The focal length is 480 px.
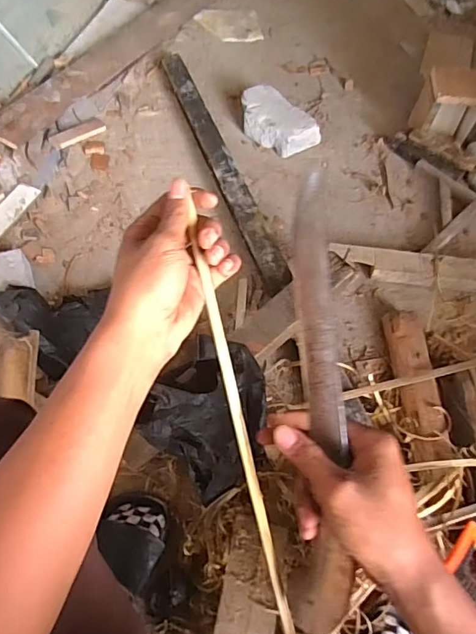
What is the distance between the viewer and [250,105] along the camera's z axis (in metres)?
1.18

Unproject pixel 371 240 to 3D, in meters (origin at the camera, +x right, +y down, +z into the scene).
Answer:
(0.293, -0.172, 1.086)

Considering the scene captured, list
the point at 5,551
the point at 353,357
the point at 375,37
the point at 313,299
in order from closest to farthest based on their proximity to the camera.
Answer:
1. the point at 5,551
2. the point at 313,299
3. the point at 353,357
4. the point at 375,37

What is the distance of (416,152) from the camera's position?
3.821ft

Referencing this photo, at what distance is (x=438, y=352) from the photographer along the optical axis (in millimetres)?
932

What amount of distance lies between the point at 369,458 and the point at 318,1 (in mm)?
1620

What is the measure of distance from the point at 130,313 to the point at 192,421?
1.318 feet

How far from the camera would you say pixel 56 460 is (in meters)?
0.29

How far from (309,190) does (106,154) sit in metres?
0.51

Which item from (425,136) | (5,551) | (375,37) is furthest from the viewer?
(375,37)

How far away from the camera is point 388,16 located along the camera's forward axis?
146.9 centimetres

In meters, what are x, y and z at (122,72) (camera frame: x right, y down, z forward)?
(-0.320, -0.675, 1.277)

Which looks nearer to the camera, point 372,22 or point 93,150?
point 93,150

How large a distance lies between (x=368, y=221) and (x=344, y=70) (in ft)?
1.71

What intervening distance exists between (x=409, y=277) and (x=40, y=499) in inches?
33.13

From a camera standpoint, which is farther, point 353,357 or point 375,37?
point 375,37

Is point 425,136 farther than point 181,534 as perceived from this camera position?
Yes

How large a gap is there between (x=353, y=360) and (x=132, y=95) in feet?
2.99

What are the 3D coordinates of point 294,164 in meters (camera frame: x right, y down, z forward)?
(0.136, -0.375, 1.174)

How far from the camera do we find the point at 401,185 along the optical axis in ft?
3.76

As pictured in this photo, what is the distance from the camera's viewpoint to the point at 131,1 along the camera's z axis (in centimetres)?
143.1

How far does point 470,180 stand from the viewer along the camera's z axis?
111.7cm

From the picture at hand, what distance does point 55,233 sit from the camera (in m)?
1.03
